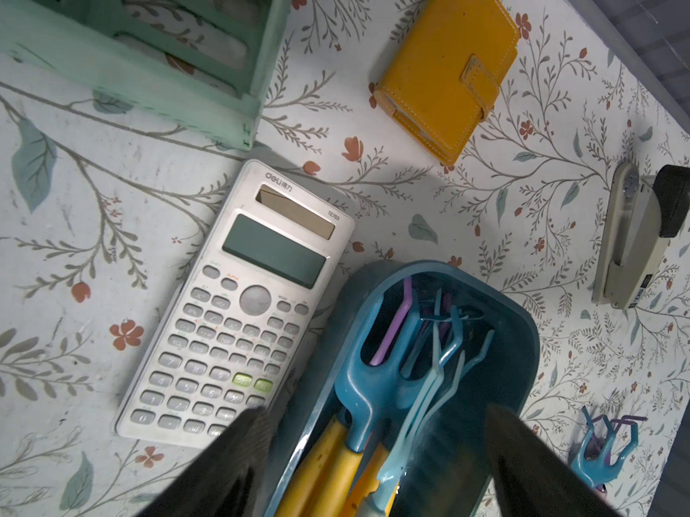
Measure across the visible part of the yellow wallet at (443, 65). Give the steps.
True span ≈ 7.7 cm
Edge pixels: (404, 41), (496, 97)
Span in the image = √((496 - 404)² + (97 - 41)²) = 108 px
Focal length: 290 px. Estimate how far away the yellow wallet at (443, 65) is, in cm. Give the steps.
Distance from the camera = focal length × true span / span in the image = 290 × 7.7 / 108 = 20.7 cm
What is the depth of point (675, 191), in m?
0.277
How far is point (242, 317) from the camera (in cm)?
17.7
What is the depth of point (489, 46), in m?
0.206
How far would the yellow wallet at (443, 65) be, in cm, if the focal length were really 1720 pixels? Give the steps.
Distance from the camera = focal length × true span / span in the image = 1720 × 7.7 / 108 = 122.6 cm
